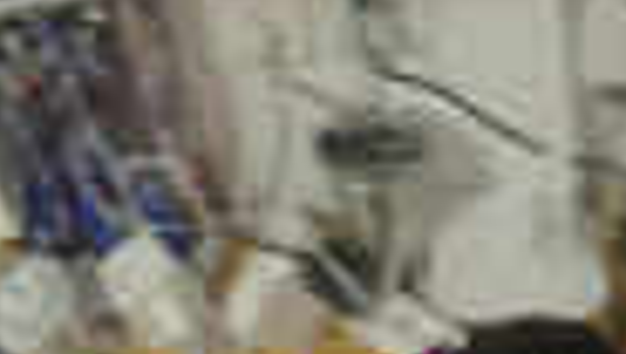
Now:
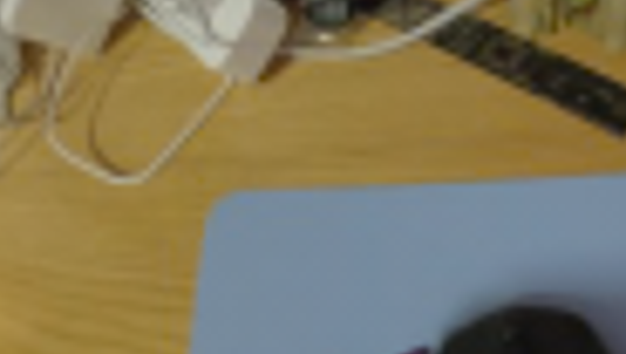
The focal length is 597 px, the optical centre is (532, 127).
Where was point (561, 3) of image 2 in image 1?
out of view
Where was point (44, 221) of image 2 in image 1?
out of view
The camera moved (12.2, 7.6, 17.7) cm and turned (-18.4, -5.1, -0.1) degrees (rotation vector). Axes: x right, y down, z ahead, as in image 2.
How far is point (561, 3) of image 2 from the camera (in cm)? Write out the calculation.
In image 1: out of view, so can't triangulate
Depth by eye ≈ 28.1 cm
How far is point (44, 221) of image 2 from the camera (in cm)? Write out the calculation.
In image 1: out of view, so can't triangulate
Depth by eye ≈ 22.7 cm
